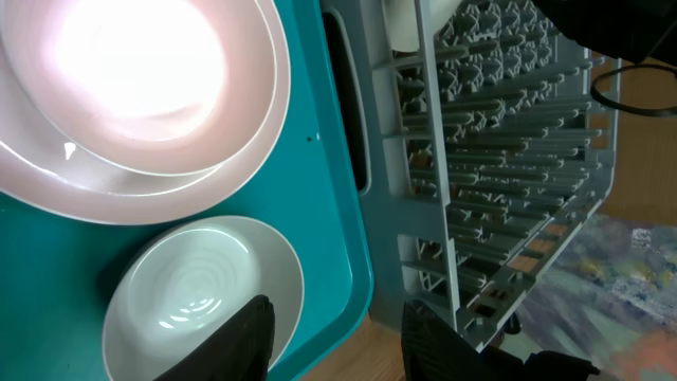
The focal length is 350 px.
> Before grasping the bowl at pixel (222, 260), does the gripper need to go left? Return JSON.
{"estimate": true}
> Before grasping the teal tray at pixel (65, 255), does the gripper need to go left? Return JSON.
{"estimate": true}
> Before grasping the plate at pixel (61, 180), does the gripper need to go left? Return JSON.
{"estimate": true}
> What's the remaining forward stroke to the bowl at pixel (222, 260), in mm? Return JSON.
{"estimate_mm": 129}
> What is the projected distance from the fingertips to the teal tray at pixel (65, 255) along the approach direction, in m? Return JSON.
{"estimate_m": 0.084}
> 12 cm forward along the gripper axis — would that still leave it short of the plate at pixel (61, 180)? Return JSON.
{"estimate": false}
